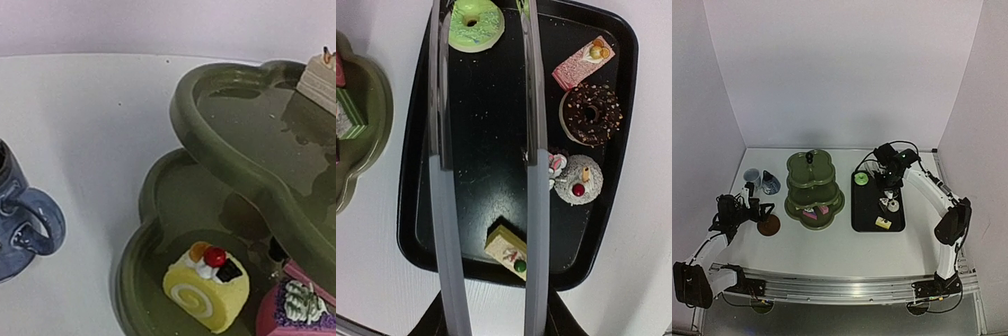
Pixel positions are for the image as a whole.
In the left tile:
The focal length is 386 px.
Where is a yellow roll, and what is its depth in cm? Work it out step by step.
Position in the image: (206, 285)
Edge pixels: (180, 259), (240, 310)
Apparent size = √((240 − 180)² + (310 − 259)²) = 79 px
True size ≈ 5.7 cm
Distance = focal length × true size ÷ apparent size = 386 × 5.7 ÷ 79 = 27.9 cm
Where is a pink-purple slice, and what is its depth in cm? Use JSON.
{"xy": [299, 315], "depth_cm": 27.8}
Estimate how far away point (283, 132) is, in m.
0.245
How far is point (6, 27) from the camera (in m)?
0.404
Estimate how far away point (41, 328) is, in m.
0.247
